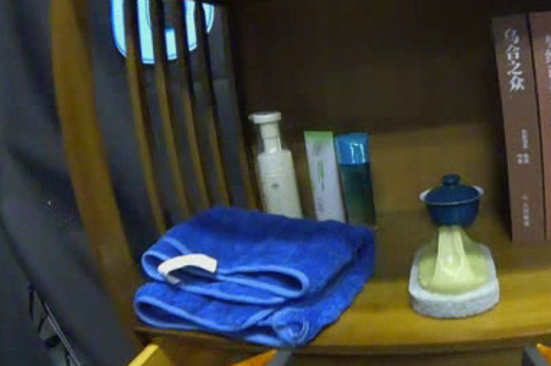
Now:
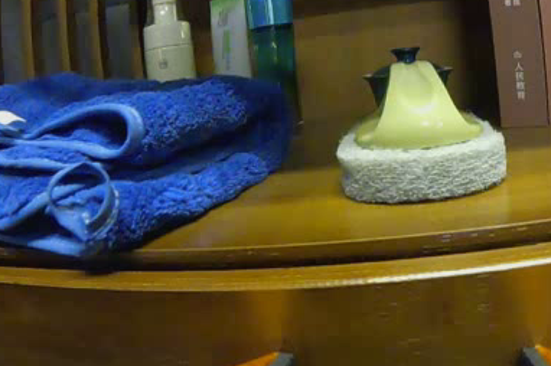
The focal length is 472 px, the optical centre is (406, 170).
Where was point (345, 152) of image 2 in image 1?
[413, 289]
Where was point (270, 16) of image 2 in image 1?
[353, 157]
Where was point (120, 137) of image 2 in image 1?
[296, 287]
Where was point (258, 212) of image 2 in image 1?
[367, 319]
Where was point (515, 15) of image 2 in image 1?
[525, 169]
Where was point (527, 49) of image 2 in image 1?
[532, 191]
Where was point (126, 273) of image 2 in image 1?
[307, 355]
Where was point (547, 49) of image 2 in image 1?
[546, 190]
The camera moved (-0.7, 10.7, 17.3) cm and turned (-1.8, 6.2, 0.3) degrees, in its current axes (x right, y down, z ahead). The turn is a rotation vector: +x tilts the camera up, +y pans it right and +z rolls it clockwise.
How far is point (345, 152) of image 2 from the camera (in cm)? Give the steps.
Same point in image 1: (413, 289)
Lens distortion: too large to triangulate
Depth ~ 19.8 cm
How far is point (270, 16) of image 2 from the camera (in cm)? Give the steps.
Same point in image 1: (353, 157)
Lens distortion: too large to triangulate
Depth ~ 35.6 cm
